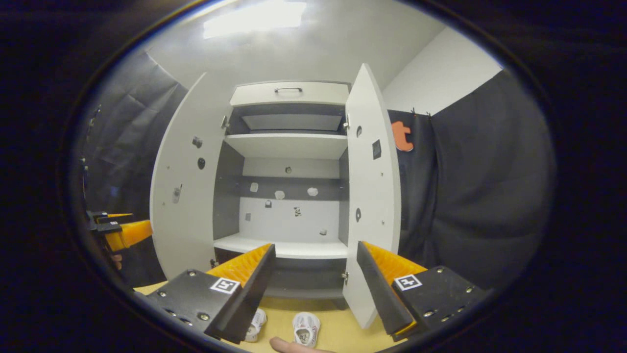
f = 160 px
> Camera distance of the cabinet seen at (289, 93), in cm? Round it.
From where the picture was taken, the cabinet seen at (289, 93) is about 59 cm away.
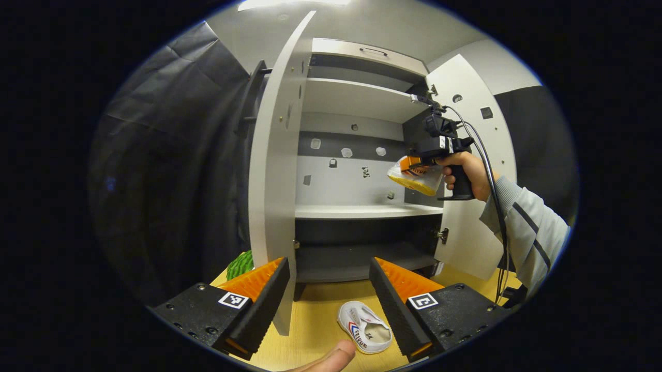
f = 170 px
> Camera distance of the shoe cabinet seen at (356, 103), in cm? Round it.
From where the picture was taken, the shoe cabinet seen at (356, 103) is about 55 cm away.
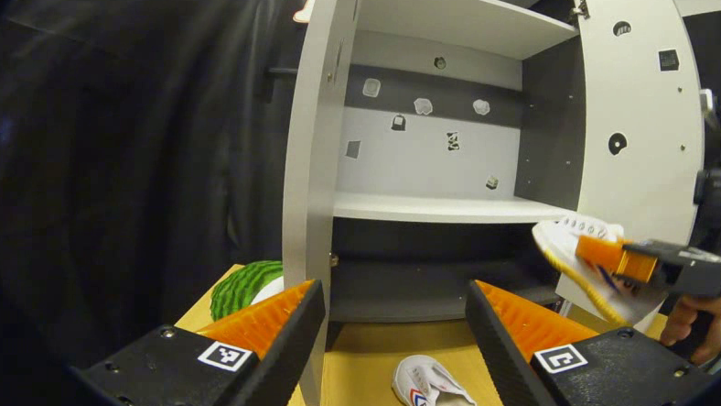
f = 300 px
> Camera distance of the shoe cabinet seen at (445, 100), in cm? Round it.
From where the picture was taken, the shoe cabinet seen at (445, 100) is about 65 cm away.
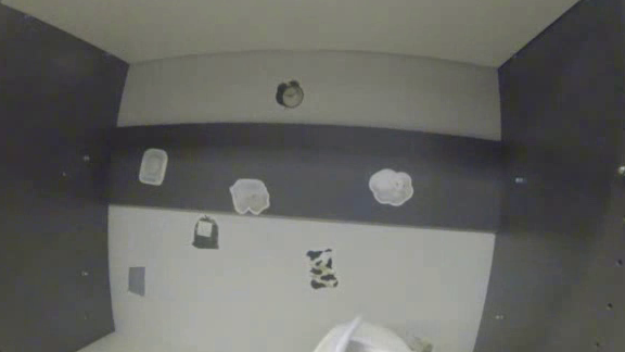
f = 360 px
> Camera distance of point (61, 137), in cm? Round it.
From where the picture was taken, point (61, 137) is about 34 cm away.
